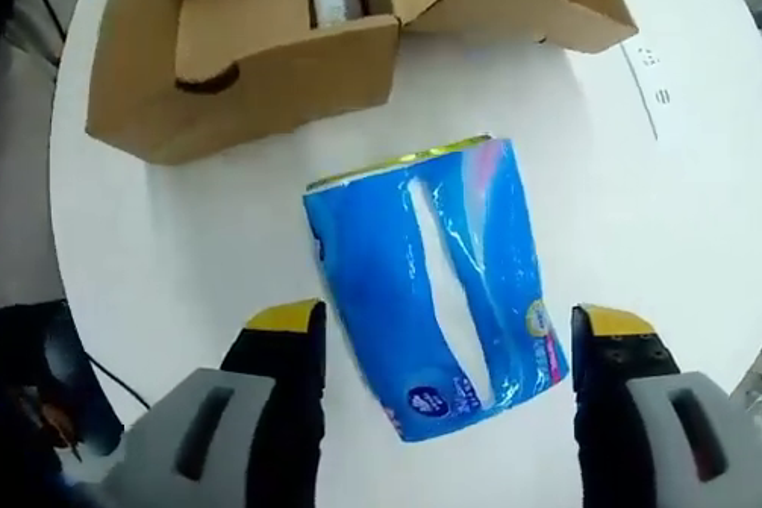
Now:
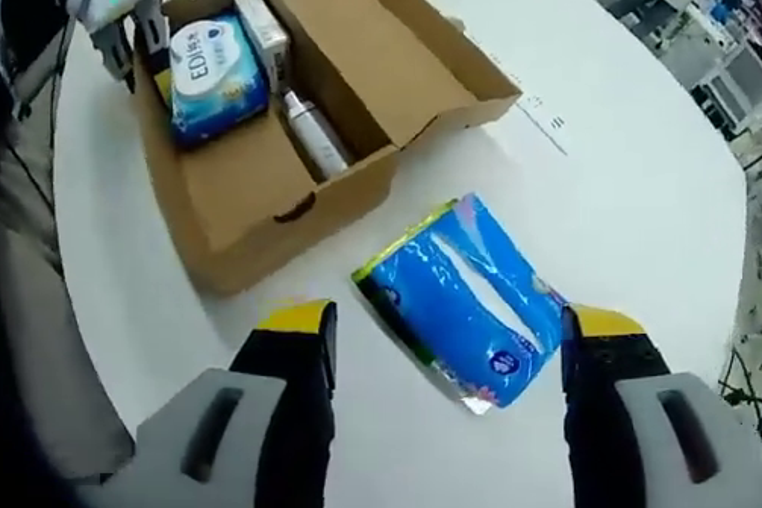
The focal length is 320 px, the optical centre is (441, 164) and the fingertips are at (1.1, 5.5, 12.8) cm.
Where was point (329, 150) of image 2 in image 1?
[339, 11]
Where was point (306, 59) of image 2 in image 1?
out of view
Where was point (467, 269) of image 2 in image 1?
[440, 255]
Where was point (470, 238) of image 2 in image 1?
[466, 208]
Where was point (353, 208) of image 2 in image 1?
[329, 97]
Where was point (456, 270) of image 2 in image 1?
[423, 252]
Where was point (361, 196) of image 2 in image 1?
[339, 81]
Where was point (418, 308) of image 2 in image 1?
[348, 282]
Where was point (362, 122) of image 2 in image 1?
out of view
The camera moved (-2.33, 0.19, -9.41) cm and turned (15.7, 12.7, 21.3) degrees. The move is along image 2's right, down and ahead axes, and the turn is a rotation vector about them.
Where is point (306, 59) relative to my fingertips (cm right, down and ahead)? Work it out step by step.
In image 1: out of view, so can't triangulate
Depth by eye ≈ 25.1 cm
Right of the camera ≈ -11.7 cm
Down from the camera ≈ -9.1 cm
From the fingertips = (right, down, depth) - fingertips = (-11.7, -9.1, 25.1) - (1.1, 5.5, 12.8) = (-12.8, -14.6, 12.3) cm
Would the fingertips close on that exact spot? no
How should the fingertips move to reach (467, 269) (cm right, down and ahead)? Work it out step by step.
In image 1: (440, 255)
Lens distortion: small
Corrected for the turn = (440, 255) rotated by (-15.7, -12.7, -21.3) degrees = (421, 368)
Shift in y = 368 - 269 = 99 px
Pixels from centre = 368 - 164 = 204 px
Depth = (focal length · move down - pixels from centre · move ahead) / shift = (320 · 0.19 - 204 · (-9.41)) / 99 = (60.8 - (-1919.64)) / 99 = 1980.44 / 99 = 20.0 cm
Right of the camera ≈ 1.7 cm
Down from the camera ≈ 6.8 cm
From the fingertips = (right, down, depth) - fingertips = (1.7, 6.8, 20.0) - (1.1, 5.5, 12.8) = (0.6, 1.3, 7.2) cm
Would the fingertips close on that exact spot? no
